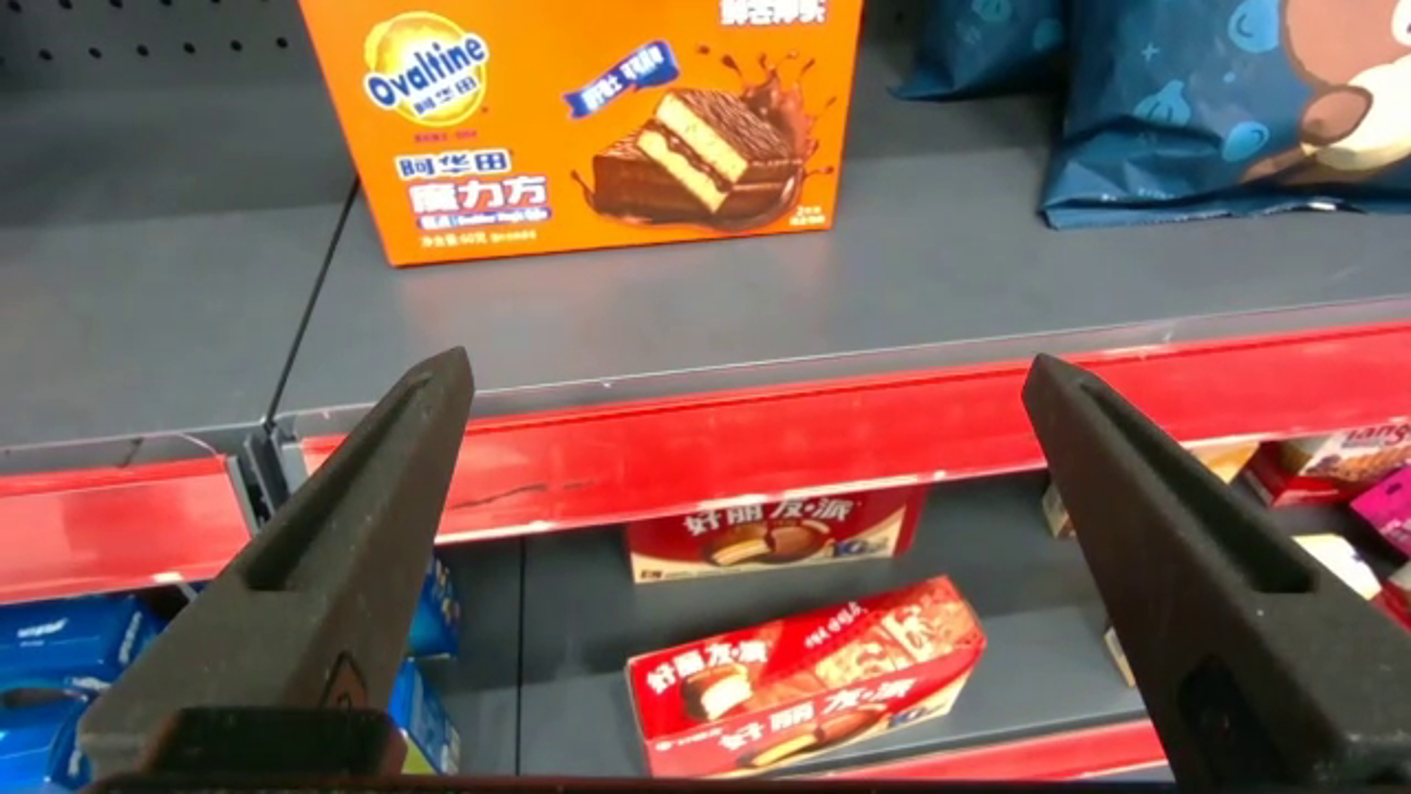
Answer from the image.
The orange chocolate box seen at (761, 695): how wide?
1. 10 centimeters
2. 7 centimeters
1.
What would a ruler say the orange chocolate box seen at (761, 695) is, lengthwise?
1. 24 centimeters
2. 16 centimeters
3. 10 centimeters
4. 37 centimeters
1.
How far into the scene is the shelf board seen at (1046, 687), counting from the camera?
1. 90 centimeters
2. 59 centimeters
2.
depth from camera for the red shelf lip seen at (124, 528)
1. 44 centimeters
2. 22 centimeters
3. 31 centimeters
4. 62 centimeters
2.
